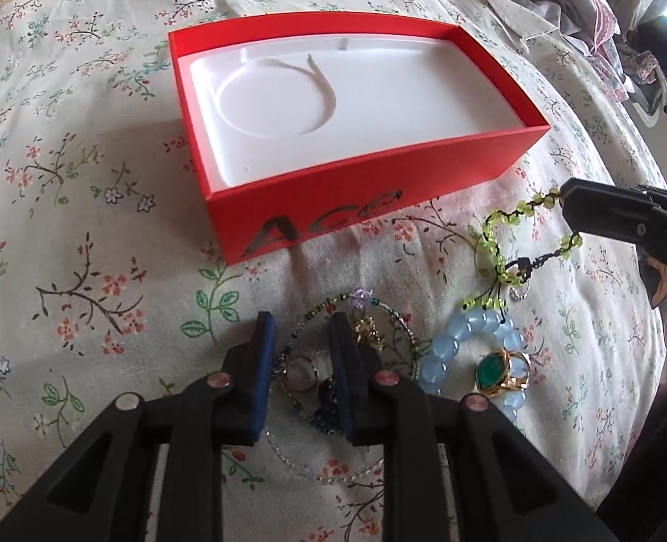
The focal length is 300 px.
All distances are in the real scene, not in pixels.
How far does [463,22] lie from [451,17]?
22 mm

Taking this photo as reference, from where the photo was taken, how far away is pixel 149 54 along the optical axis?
0.466ft

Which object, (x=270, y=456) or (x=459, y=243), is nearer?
(x=270, y=456)

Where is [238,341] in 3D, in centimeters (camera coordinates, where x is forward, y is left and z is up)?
(11.2, 3.7, -2.8)

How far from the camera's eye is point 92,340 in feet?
0.294

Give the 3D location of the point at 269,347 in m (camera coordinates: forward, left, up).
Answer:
(0.096, 0.021, -0.025)

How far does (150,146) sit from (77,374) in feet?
0.371

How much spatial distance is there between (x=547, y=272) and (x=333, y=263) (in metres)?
0.147

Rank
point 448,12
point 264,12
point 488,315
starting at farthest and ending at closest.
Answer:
1. point 448,12
2. point 264,12
3. point 488,315

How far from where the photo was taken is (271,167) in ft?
0.321

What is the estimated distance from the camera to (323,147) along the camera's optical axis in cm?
10.6

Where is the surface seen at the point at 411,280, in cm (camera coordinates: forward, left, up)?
(13.4, -3.6, -0.4)

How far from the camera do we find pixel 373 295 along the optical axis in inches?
5.20

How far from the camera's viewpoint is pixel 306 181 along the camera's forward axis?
3.12 inches

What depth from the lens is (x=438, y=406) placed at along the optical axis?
0.076m

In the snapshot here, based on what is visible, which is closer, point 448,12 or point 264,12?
point 264,12

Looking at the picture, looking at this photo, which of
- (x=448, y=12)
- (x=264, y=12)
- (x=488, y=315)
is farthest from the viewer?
(x=448, y=12)

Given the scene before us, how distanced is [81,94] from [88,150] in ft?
0.209

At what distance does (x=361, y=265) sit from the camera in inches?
5.22

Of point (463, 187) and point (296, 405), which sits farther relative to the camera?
point (463, 187)

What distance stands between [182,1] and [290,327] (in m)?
0.307

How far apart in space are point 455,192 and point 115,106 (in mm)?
204

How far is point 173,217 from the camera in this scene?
11.7 centimetres
